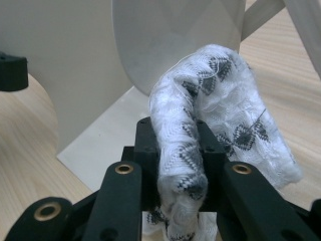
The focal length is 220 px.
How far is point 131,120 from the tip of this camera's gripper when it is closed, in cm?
10.2

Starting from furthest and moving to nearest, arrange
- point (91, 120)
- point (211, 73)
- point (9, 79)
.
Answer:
point (91, 120) → point (9, 79) → point (211, 73)

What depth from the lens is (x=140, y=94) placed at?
229mm

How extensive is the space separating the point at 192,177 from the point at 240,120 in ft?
0.16

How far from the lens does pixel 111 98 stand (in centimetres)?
21.7

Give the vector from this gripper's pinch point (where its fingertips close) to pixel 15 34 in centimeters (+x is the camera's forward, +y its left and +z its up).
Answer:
(0.6, 8.6, 5.5)

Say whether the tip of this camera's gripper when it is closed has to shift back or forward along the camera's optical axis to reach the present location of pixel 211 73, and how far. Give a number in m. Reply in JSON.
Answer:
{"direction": "back", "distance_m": 0.020}

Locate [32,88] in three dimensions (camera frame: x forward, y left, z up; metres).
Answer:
(0.271, 0.164, 0.041)

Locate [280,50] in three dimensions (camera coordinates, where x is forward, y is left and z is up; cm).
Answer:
(23.9, -12.9, 7.5)

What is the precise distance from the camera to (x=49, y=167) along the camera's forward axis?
0.19m

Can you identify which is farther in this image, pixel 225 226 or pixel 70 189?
pixel 70 189

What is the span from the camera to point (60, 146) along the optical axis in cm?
19.8

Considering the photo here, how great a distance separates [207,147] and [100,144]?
13.8 cm

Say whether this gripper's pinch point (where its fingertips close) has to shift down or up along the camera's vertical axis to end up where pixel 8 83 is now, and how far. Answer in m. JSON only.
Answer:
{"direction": "up", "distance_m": 0.028}

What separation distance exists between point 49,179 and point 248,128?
6.47 inches

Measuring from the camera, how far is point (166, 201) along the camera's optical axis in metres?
0.07

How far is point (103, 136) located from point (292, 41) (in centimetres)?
22.7

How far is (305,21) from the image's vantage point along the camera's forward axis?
0.12m

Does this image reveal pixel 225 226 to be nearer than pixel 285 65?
Yes

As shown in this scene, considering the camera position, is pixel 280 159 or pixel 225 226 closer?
pixel 225 226

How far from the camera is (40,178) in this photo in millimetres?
184

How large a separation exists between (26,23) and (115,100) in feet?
0.37

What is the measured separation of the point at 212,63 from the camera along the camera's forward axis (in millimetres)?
94

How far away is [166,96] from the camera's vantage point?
0.288 feet

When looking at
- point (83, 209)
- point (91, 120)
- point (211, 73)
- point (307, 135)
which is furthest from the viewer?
point (91, 120)

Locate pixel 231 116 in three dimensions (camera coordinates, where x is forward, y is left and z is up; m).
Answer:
(0.105, -0.033, 0.002)

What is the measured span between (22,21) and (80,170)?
0.389 feet
